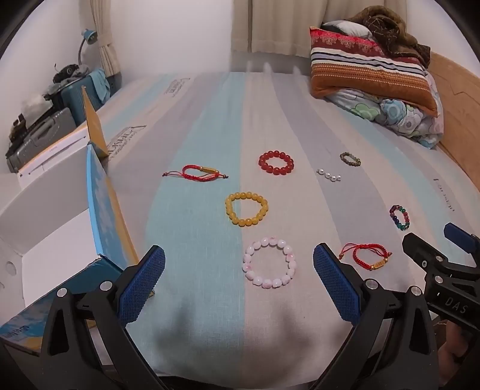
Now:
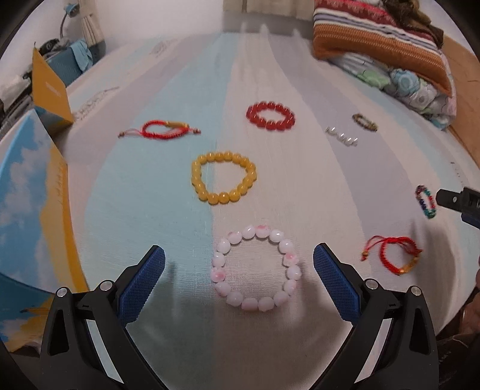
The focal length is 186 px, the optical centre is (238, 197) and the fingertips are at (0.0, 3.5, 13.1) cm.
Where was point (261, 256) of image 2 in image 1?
[272, 256]
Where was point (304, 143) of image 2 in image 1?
[299, 183]
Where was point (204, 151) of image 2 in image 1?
[233, 191]
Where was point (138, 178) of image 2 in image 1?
[187, 208]
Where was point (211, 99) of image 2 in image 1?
[231, 148]
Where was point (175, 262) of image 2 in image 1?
[218, 262]
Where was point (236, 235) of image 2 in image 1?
[257, 243]
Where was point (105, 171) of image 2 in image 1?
[157, 202]
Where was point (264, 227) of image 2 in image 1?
[274, 238]
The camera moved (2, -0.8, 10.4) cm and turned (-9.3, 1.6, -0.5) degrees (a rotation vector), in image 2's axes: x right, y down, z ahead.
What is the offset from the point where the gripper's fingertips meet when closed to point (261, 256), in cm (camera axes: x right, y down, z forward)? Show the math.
In image 1: (272, 256)
Lens distortion: too large to triangulate
Estimated depth ≈ 14.6 cm
Right of the camera ≈ 1.9 cm
Down from the camera ≈ 4.8 cm
Offset = (right, down, depth) - fingertips = (1.9, 4.8, 14.6) - (0.0, 3.5, 13.1) = (1.9, 1.3, 1.5) cm
If I closed now, would that point be between the fingertips? maybe
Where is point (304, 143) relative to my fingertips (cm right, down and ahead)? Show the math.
In image 1: (299, 183)
Lens distortion: too large to triangulate
Estimated depth ≈ 22.7 cm
Right of the camera ≈ 8.7 cm
Down from the camera ≈ -7.2 cm
Offset = (right, down, depth) - fingertips = (8.7, -7.2, 22.7) - (0.0, 3.5, 13.1) = (8.7, -10.7, 9.6) cm
If I closed now, would that point be between the fingertips? no
